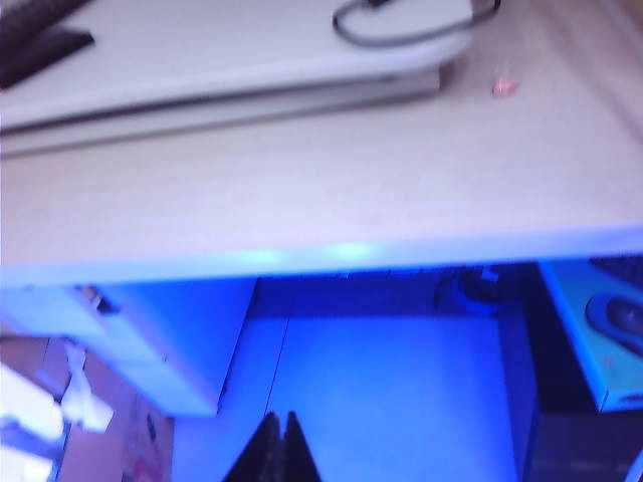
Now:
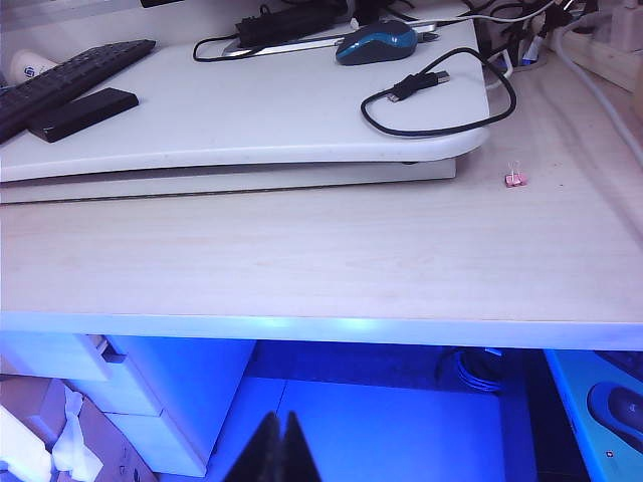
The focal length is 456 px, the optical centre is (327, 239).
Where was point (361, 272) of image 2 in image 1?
[347, 198]
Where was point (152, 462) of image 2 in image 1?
[163, 405]
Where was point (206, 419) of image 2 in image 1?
[212, 362]
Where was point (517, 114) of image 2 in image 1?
[504, 17]
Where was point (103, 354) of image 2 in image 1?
[98, 308]
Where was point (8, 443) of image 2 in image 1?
[17, 402]
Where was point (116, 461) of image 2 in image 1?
[128, 407]
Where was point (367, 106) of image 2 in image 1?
[340, 20]
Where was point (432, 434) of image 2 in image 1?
[432, 358]
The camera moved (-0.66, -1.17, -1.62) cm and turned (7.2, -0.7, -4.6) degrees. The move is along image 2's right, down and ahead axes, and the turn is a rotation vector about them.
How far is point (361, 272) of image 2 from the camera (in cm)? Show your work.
Same point in image 1: (347, 198)
Lens distortion: small
With the camera's turn undone = (347, 198) rotated by (-7.2, 0.7, 4.6) degrees = (353, 257)
Shift in y = 257 − 272 = -15 px
Pixels from centre = 257 − 239 = 18 px
Depth = (focal length × move down − pixels from centre × move ahead) / shift = (456 × (-1.17) − 18 × (-1.62)) / (-15) = (-533.52 − (-29.16)) / (-15) = -504.36 / (-15) = 33.6 cm
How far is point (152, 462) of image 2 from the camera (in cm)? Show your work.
Same point in image 1: (163, 405)
Lens distortion: small
With the camera's turn undone = (163, 405) rotated by (-7.2, 0.7, 4.6) degrees = (145, 458)
Shift in x = 145 − 152 = -7 px, too small to triangulate
Estimated depth ≈ 100.4 cm
